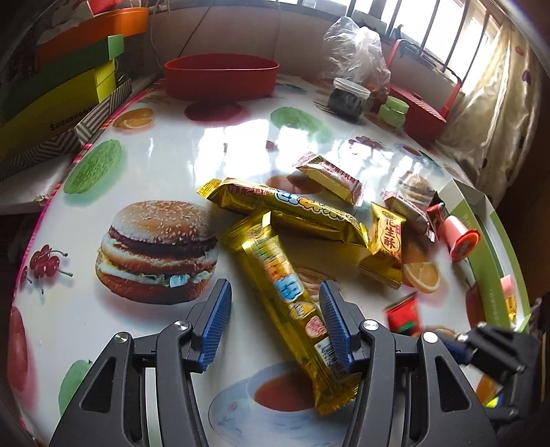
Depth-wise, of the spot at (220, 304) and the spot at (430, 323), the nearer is the spot at (220, 304).
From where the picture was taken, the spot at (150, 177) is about 16.6 centimetres away.
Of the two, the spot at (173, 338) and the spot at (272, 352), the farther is the spot at (272, 352).
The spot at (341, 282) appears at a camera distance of 14.3 centimetres.
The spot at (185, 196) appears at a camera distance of 16.1 centimetres.
